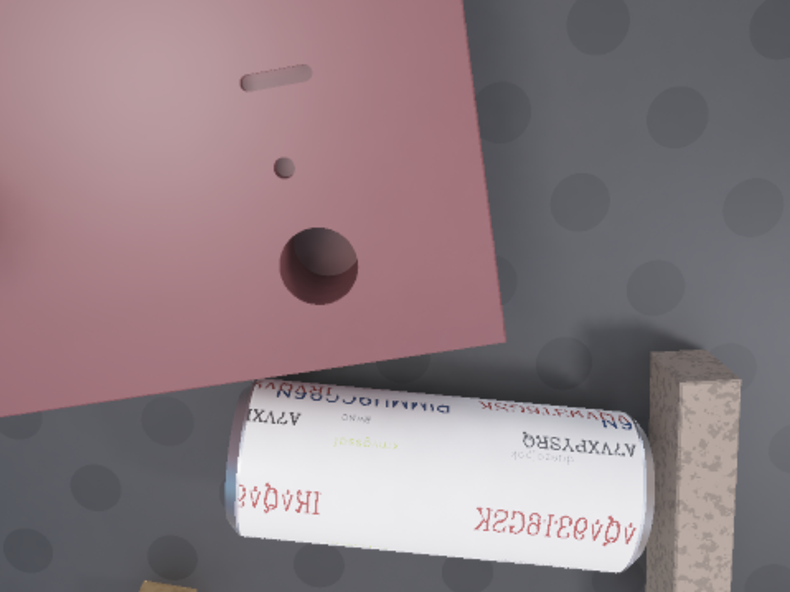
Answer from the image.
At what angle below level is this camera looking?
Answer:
76°.
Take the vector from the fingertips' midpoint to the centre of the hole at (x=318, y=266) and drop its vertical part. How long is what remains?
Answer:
2.4 centimetres.
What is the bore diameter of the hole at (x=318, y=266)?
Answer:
2.2 centimetres.
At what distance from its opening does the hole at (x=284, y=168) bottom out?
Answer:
0.6 centimetres.
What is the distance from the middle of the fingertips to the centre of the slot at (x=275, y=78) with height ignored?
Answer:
7.6 centimetres.
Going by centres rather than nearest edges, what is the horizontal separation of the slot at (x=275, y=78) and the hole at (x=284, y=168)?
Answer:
2.4 centimetres.
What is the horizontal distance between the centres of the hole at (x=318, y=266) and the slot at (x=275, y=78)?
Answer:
5.2 centimetres.
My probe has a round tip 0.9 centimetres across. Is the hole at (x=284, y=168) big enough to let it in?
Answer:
Nope.
